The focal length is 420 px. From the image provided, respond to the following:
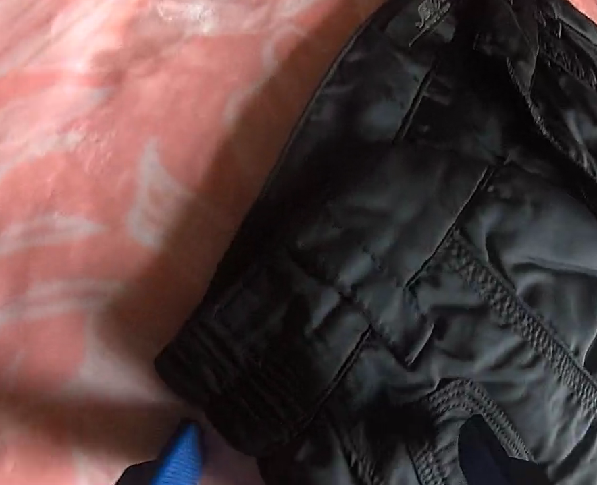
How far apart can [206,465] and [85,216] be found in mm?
77

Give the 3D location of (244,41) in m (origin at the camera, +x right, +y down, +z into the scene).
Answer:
(-0.020, -0.073, 0.137)

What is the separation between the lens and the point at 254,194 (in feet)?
0.407

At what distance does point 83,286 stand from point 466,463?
0.111 m

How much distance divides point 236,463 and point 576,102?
0.218 metres

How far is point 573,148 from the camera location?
0.156m

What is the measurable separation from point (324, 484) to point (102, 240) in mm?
87

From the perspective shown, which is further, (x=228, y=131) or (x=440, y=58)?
(x=440, y=58)

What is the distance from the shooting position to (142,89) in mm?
121

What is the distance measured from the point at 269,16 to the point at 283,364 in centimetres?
12.6

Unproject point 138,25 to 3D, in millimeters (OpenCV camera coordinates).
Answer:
(-57, -79, 126)

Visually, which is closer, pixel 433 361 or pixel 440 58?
pixel 433 361

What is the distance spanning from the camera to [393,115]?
14.3 centimetres

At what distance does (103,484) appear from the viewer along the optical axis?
0.292 feet

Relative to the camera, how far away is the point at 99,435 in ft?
0.304

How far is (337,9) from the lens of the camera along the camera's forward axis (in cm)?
15.6

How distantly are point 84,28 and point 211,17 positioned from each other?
46 millimetres

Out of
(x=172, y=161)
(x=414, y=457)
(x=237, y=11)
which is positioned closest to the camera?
(x=414, y=457)

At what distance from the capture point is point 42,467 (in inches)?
3.34

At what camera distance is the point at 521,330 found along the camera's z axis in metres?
0.114

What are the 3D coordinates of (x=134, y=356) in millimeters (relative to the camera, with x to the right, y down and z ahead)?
(-44, 29, 102)

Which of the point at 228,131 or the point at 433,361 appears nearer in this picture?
the point at 433,361

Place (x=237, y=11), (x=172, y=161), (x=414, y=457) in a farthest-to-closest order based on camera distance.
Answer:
(x=237, y=11) → (x=172, y=161) → (x=414, y=457)
